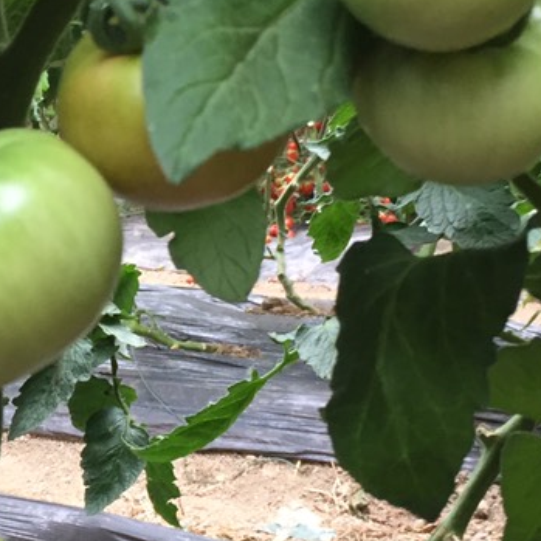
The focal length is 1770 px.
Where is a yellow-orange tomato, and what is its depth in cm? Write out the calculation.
Pixel: (129, 141)
Endpoints: (62, 79), (230, 199)
Size in the image = √((230 − 62)² + (199 − 79)²) = 206 px
Actual size ≈ 6.2 cm
Depth = focal length × actual size / size in the image = 1770 × 6.2 / 206 = 53.3 cm
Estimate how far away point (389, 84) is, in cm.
53.3
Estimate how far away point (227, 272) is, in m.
0.781
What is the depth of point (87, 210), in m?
0.486
